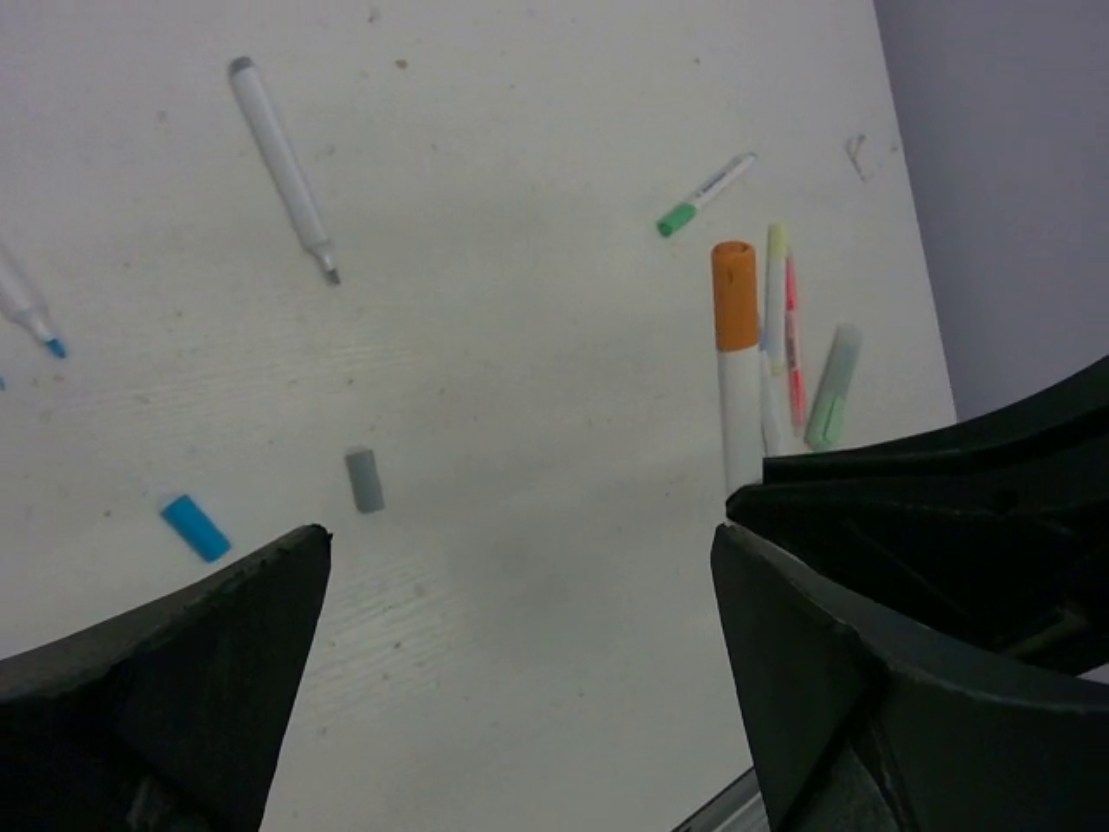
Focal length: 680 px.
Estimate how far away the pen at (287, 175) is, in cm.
31.5
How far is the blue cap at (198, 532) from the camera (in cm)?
28.9
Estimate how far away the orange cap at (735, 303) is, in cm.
19.3
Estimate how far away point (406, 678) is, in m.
0.344
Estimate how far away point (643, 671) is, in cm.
43.2
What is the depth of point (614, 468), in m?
0.431
